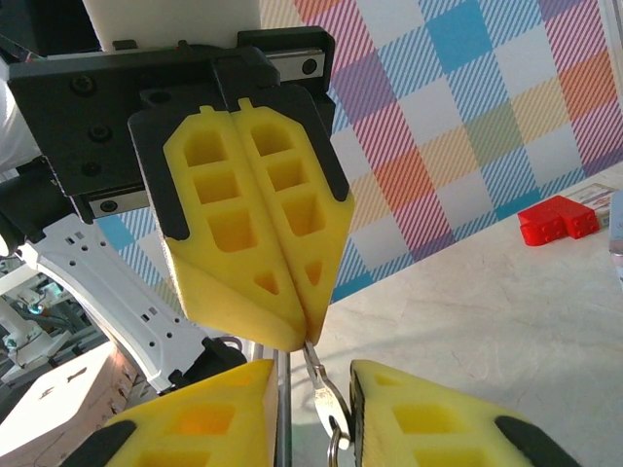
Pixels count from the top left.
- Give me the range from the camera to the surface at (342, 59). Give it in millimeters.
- 617 millimeters.
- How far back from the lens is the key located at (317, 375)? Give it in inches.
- 3.6 inches.
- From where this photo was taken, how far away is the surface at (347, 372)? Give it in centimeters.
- 50.0 centimeters.
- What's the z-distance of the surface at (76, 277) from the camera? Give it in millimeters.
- 367 millimeters.
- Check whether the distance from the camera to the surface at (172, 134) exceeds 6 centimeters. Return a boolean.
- True
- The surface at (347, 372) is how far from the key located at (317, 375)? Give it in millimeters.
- 436 millimeters.
